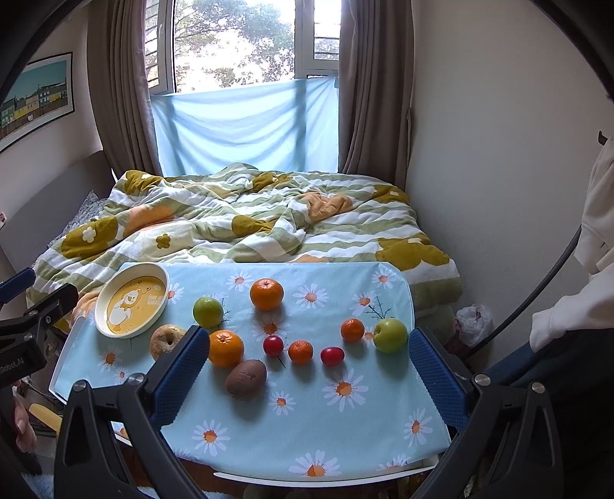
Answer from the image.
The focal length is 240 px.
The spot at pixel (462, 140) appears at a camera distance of 70.9 cm.
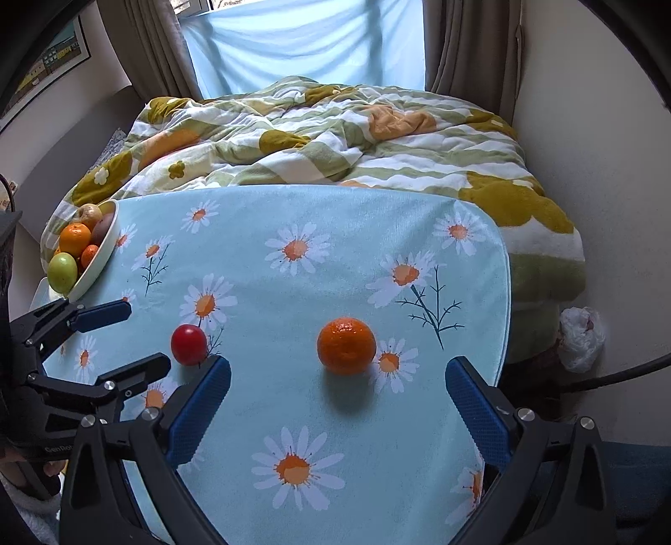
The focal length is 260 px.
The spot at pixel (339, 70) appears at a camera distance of 100.1 cm.
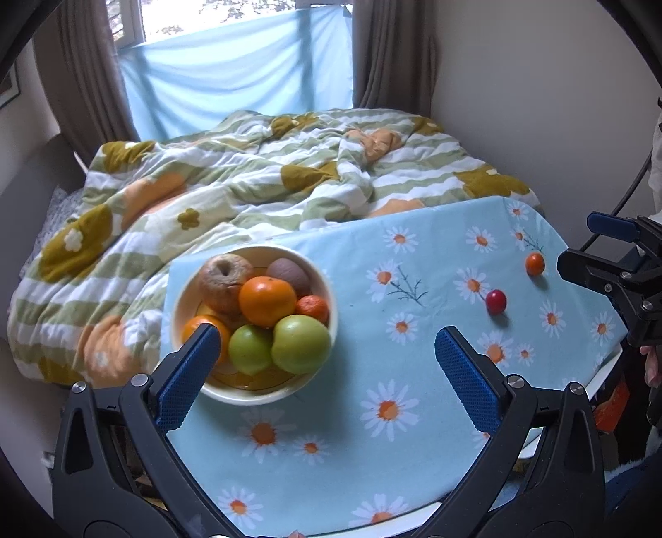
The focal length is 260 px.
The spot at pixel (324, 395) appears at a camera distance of 23.9 cm.
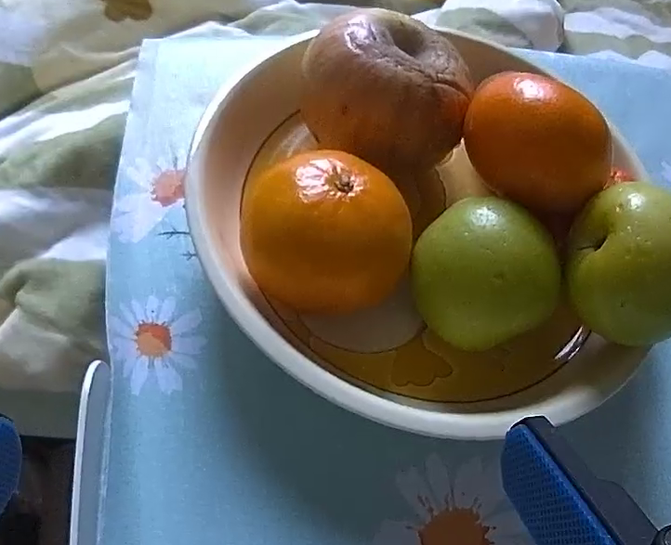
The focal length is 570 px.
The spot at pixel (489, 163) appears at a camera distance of 18.8 cm.
